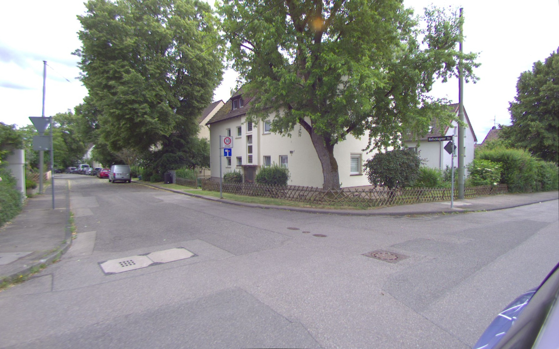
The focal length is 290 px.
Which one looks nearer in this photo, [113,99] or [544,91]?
[113,99]

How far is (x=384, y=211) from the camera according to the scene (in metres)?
10.8

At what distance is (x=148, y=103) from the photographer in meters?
24.1

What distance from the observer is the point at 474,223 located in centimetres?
850

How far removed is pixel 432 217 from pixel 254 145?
16.8m

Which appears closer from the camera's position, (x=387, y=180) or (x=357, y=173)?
(x=387, y=180)

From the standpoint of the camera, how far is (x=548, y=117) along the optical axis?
32870 mm

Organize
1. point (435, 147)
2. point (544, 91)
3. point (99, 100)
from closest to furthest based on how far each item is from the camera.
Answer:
1. point (99, 100)
2. point (544, 91)
3. point (435, 147)

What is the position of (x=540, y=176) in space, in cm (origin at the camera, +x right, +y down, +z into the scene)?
(2309, 42, 2524)

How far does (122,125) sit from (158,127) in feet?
9.13

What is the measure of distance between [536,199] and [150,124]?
85.8ft

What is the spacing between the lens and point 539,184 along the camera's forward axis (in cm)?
2514

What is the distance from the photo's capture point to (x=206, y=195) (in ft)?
52.3

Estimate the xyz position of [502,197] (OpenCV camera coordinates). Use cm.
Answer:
(1309, 144, 1667)

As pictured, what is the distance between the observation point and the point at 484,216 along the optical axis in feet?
32.6

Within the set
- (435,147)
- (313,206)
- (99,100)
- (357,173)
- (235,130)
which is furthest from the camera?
(435,147)

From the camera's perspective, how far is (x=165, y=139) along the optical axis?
28.3 metres

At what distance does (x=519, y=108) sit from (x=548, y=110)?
4401mm

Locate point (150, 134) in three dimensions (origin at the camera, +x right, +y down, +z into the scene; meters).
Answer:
(-12.42, -3.50, 28.67)

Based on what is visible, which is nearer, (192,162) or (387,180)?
(387,180)

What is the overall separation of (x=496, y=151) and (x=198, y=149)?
29.0 meters

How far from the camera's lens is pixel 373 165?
13251 millimetres

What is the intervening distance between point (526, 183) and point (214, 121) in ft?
94.0
